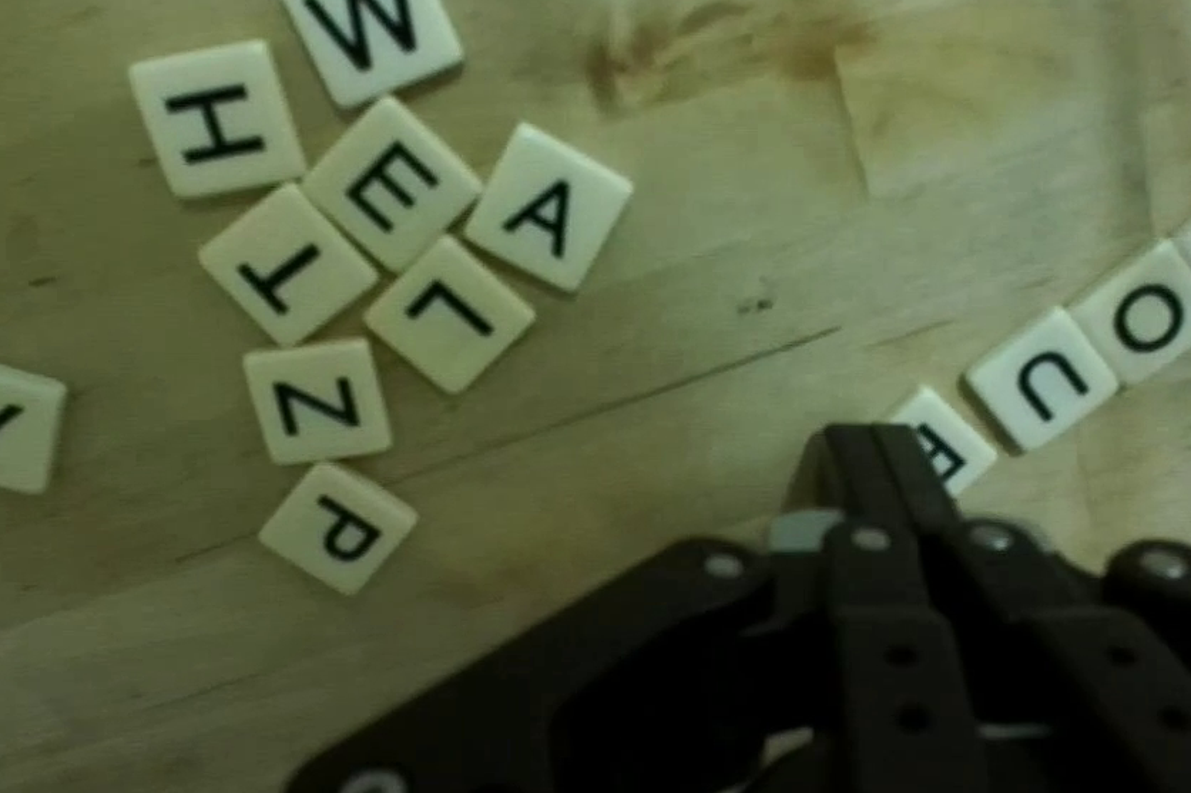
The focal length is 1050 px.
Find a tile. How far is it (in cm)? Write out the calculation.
Pixel: (207, 91)
Edge pixels: (196, 51), (239, 188)
Apparent span = √((239 - 196)² + (188 - 51)²) = 144 px
Actual span ≈ 1.9 cm
Distance from the camera = focal length × actual span / apparent span = 1050 × 1.9 / 144 = 13.9 cm
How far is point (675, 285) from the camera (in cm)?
16.1
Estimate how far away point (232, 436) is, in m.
0.165
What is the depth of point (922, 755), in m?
0.083
